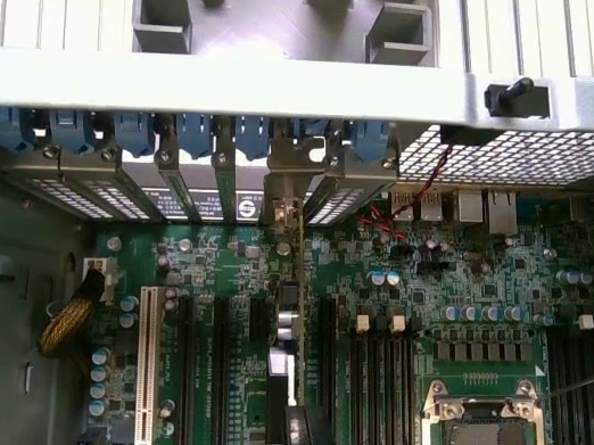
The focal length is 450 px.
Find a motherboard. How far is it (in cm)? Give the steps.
Pixel: (430, 319)
Opposite edges: (90, 337), (547, 352)
Size in the image = √((547 - 90)² + (352 - 337)²) = 457 px
Real size ≈ 27.6 cm
Distance = focal length × real size / size in the image = 450 × 27.6 / 457 = 27.2 cm
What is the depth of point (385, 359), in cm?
26.4
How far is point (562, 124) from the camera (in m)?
0.129
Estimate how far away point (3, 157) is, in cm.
15.6
